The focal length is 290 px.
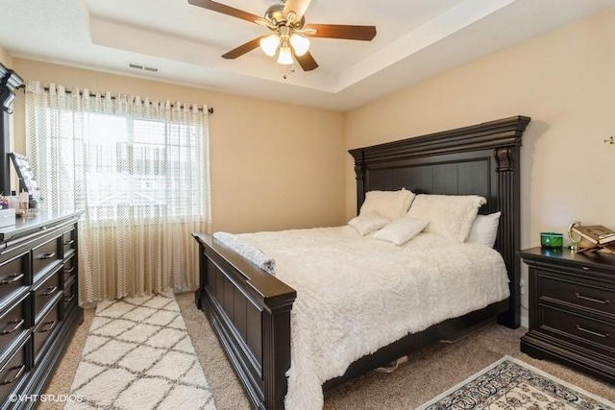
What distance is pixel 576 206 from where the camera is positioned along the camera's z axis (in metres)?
2.24

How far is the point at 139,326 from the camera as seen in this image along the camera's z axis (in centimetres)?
251

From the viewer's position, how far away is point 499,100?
2.68 meters

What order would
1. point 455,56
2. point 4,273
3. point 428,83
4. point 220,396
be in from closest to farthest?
point 4,273, point 220,396, point 455,56, point 428,83

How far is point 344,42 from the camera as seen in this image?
2.90 metres

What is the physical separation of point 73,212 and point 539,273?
138 inches

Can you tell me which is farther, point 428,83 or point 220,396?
point 428,83

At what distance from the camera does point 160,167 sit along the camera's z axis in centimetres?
328

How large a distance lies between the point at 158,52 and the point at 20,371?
2.59 meters

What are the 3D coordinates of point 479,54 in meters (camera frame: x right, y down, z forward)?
(1.61, -1.41, 2.72)

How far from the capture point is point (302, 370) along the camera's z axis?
131 centimetres

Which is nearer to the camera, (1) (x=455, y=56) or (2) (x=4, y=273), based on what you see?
(2) (x=4, y=273)

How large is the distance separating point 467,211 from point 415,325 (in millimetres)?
1305

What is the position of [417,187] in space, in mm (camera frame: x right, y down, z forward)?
(1251, -197, 3312)

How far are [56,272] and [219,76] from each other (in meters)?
2.32

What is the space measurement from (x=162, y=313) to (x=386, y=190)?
284cm

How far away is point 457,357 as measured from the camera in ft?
6.69

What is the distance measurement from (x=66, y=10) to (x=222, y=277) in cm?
218

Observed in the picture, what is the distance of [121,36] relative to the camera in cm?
258

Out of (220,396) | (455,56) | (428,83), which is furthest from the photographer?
(428,83)

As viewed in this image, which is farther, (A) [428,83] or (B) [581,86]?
(A) [428,83]

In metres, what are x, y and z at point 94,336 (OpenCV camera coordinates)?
(-1.71, 1.06, 2.34)

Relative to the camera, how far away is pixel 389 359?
172 centimetres
